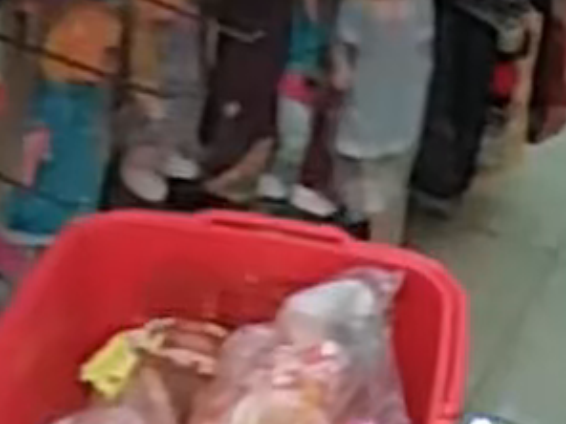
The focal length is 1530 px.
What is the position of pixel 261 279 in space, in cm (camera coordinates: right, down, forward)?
(-1.5, 4.7, 104.9)

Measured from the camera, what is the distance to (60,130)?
62.65 inches

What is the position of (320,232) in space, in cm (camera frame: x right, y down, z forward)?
(2.6, 1.4, 105.7)

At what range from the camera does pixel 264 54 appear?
1985mm

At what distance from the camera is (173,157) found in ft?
6.18

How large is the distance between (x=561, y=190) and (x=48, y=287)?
1497 millimetres

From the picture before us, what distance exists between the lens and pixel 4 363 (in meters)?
0.95

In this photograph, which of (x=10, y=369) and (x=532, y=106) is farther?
(x=532, y=106)

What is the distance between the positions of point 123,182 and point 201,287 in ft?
2.81

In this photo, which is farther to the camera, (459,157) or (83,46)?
(459,157)

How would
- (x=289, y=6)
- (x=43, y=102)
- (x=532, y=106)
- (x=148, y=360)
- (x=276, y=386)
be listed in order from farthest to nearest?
(x=532, y=106) → (x=289, y=6) → (x=43, y=102) → (x=148, y=360) → (x=276, y=386)

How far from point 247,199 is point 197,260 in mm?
1038

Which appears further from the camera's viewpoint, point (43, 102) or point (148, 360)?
point (43, 102)

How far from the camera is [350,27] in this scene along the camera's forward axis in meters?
1.90

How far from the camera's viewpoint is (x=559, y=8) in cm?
220.8

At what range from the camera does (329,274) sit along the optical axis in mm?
1059

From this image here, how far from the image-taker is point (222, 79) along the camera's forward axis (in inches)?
78.41

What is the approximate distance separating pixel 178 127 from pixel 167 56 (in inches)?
6.97

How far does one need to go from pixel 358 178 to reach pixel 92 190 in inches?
17.30

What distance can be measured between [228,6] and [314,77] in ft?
0.48

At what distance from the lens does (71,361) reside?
3.330 ft

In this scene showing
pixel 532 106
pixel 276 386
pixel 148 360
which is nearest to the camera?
pixel 276 386

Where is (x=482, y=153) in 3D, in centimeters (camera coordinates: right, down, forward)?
(27.7, -8.1, 211.5)
